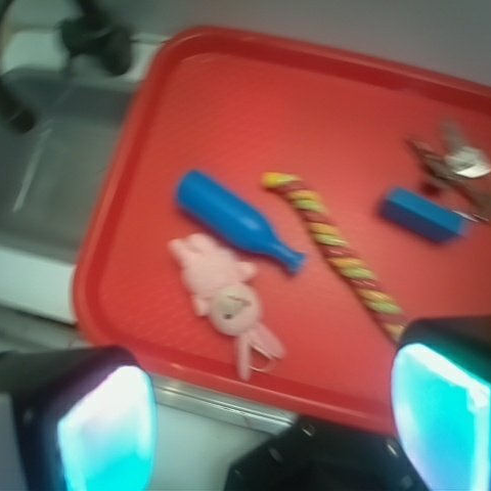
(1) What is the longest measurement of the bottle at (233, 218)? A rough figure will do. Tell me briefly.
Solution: around 109 mm
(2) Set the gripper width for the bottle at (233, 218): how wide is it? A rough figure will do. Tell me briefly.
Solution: About 33 mm.
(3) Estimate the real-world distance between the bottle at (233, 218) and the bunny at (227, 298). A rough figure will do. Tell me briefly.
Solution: They're about 57 mm apart.
